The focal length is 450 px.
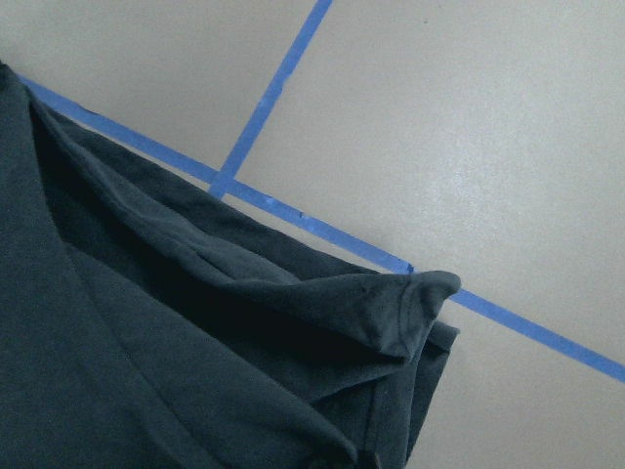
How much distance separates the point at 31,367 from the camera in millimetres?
213

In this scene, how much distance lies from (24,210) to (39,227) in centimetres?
1.3

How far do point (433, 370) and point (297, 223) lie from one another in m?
0.114

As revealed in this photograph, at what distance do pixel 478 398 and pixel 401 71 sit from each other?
0.221 meters

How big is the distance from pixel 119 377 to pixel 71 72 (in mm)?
190

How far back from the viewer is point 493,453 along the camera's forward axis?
0.821ft

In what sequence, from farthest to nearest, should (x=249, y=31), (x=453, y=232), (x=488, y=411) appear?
(x=249, y=31), (x=453, y=232), (x=488, y=411)

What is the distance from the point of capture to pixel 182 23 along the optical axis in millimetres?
304

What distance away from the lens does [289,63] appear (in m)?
0.308

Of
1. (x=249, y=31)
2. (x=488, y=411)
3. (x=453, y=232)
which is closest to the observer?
(x=488, y=411)

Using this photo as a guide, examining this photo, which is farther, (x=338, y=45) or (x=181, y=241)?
(x=338, y=45)

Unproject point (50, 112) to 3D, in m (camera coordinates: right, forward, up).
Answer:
(-0.153, 0.261, 0.070)

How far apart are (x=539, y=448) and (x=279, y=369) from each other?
0.156m

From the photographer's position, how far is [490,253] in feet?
0.947

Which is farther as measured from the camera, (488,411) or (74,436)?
(488,411)

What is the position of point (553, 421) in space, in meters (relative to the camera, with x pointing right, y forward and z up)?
(0.139, 0.262, -0.110)

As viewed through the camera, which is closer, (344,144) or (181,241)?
(181,241)

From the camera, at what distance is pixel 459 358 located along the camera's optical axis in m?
0.264

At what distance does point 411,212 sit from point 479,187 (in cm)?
5.3

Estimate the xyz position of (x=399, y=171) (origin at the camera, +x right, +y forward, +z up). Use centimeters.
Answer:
(5.7, 29.6, 4.0)

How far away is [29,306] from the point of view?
0.219 metres

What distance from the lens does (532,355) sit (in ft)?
0.894

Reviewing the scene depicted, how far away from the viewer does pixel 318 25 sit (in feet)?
1.055
